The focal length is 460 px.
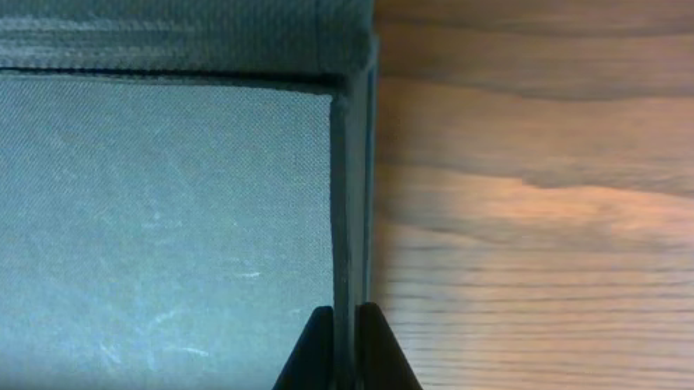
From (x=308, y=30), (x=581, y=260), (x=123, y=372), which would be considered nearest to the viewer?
(x=308, y=30)

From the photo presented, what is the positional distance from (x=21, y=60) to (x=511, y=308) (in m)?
0.17

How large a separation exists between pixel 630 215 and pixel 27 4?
18.4cm

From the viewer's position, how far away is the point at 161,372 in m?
0.17

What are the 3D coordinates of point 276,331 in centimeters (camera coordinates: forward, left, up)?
(16.1, 2.5, -4.8)

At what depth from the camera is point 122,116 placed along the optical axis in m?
0.13

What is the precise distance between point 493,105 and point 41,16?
0.421 feet

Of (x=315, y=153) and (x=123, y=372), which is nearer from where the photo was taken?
(x=315, y=153)

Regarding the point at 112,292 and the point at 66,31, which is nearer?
the point at 66,31

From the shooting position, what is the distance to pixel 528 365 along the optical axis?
0.528 feet

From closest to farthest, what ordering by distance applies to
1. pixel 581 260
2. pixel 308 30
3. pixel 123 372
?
1. pixel 308 30
2. pixel 581 260
3. pixel 123 372

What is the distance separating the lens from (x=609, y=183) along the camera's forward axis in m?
0.13

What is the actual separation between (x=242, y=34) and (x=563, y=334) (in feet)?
0.46

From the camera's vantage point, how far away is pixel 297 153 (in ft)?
0.44

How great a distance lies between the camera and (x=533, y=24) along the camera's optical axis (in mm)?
118

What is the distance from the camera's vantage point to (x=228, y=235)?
0.485 ft

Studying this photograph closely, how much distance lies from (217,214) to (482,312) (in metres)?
0.09

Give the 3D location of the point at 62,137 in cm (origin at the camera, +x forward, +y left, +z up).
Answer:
(13.9, 8.9, 1.8)

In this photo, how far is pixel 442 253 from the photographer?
0.481ft

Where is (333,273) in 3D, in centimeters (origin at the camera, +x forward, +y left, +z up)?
(15.0, 0.4, -2.5)

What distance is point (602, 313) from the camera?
0.495 ft

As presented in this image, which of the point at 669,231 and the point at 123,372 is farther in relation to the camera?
the point at 123,372

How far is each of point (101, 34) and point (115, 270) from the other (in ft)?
0.26
